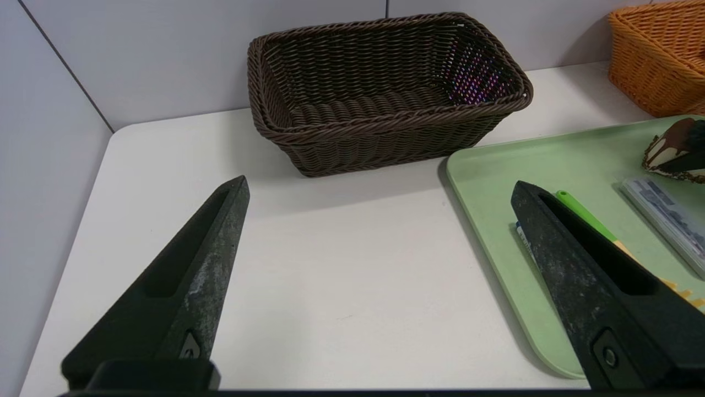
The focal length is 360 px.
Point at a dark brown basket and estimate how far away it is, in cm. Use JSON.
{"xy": [380, 92], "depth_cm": 51.9}
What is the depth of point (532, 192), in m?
0.112
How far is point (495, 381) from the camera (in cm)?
28.7
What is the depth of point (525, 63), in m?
0.563
